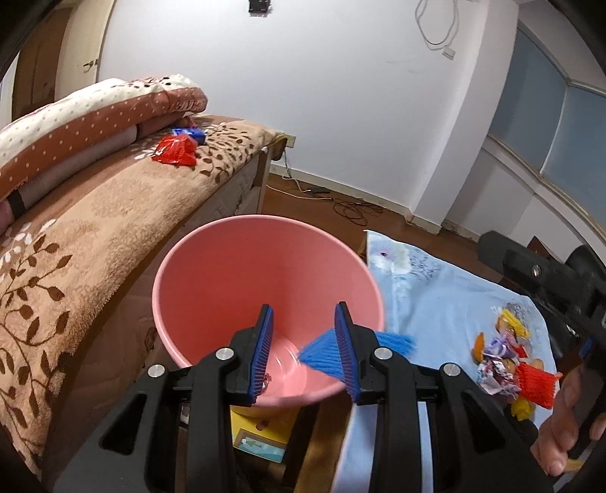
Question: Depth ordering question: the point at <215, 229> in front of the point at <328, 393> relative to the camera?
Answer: No

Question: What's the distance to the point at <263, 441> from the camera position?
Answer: 0.265 meters.

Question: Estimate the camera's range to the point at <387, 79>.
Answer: It's 1.164 meters away.

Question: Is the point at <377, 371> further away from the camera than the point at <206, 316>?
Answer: No

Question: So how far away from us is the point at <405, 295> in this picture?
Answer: Estimated at 0.290 meters.

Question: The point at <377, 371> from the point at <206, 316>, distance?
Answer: I get 0.258 meters.

